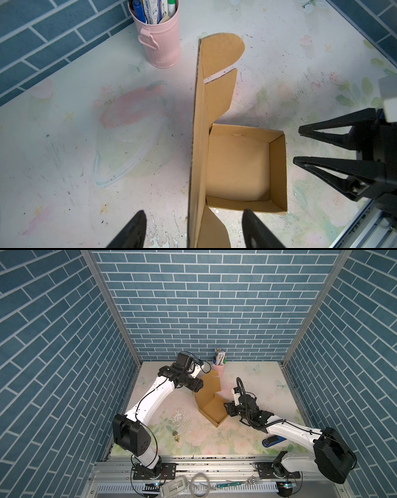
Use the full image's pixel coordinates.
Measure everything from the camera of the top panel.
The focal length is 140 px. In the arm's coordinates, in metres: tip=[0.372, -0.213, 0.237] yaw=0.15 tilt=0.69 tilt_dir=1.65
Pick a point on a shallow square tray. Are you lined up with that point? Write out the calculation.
Shallow square tray: at (238, 163)
Going straight down, the gripper lands at: (192, 216)
Gap right in the image ~ 0.125 m
Gap up in the image ~ 0.041 m
Image right, in the arm's axes = (cos(yaw), sin(yaw)) = (cos(0.15), sin(0.15)) = (0.989, 0.149)
Image up, in the arm's axes = (-sin(yaw), cos(yaw)) = (-0.149, 0.989)
Move = gap right * image right + gap up * image up = 0.125 * (0.989, 0.149) + 0.041 * (-0.149, 0.989) = (0.118, 0.059) m
Goal = tip + move = (0.372, -0.213) + (0.118, 0.059) = (0.490, -0.154) m
Length of the move = sqrt(0.118**2 + 0.059**2) = 0.132 m
Lined up (within 0.02 m)? 0.132 >= 0.02, so no
